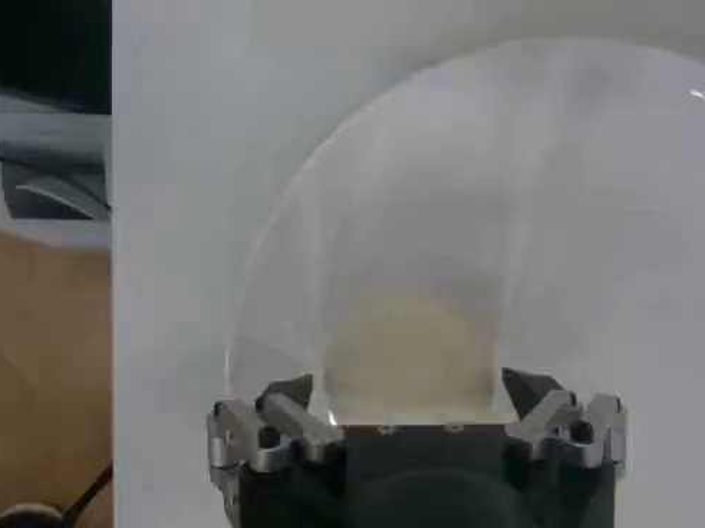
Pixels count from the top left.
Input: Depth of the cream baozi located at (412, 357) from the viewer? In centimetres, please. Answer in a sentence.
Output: The z-distance from the camera to the cream baozi located at (412, 357) is 23.4 cm.
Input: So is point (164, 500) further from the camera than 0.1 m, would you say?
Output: Yes.
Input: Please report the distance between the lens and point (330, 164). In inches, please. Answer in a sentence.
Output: The range from the camera to point (330, 164) is 8.6 in.
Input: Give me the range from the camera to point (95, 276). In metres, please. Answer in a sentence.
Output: From where the picture was taken, point (95, 276) is about 1.113 m away.
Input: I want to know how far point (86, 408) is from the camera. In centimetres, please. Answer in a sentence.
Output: From where the picture was taken, point (86, 408) is about 113.0 cm away.
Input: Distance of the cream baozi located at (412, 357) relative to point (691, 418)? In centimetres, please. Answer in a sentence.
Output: As the crow flies, point (691, 418) to the cream baozi located at (412, 357) is 14.7 cm.
